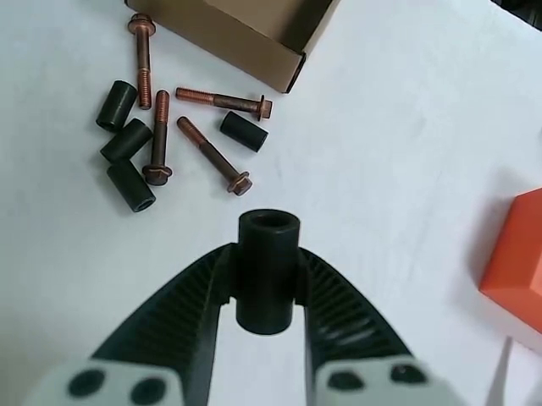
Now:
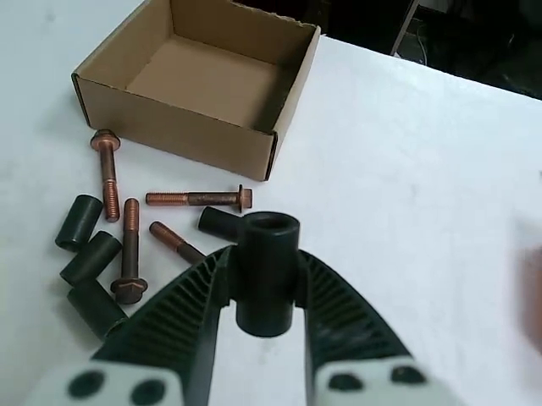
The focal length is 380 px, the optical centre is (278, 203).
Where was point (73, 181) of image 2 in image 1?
[111, 61]
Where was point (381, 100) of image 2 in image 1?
[418, 22]
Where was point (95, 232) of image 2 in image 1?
[130, 118]
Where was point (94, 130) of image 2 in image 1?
[131, 11]
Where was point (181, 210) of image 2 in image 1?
[206, 108]
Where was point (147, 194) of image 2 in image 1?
[177, 89]
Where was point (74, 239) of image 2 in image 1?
[112, 122]
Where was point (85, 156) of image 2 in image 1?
[123, 36]
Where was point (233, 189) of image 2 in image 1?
[255, 98]
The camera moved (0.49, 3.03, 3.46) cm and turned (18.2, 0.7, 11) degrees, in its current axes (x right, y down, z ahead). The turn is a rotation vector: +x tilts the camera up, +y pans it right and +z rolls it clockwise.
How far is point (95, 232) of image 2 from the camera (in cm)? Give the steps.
In image 1: (130, 118)
Lens distortion: small
With the camera's turn undone = (130, 118) rotated by (-18.2, -0.7, -11) degrees = (124, 269)
Disparity in y = 269 - 232 = 37 px
Pixels from centre = 269 - 203 = 66 px
Depth = (focal length · move down - pixels from centre · move ahead) / disparity = (380 · 3.03 - 66 · 3.46) / 37 = (1151.4 - 228.36) / 37 = 923.04 / 37 = 24.9 cm
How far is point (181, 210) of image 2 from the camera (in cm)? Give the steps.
In image 1: (206, 108)
Lens distortion: small
With the camera's turn undone = (206, 108) rotated by (-18.2, -0.7, -11) degrees = (198, 245)
Disparity in y = 245 - 210 = 35 px
Pixels from centre = 245 - 203 = 42 px
Depth = (focal length · move down - pixels from centre · move ahead) / disparity = (380 · 3.03 - 42 · 3.46) / 35 = (1151.4 - 145.32) / 35 = 1006.08 / 35 = 28.7 cm
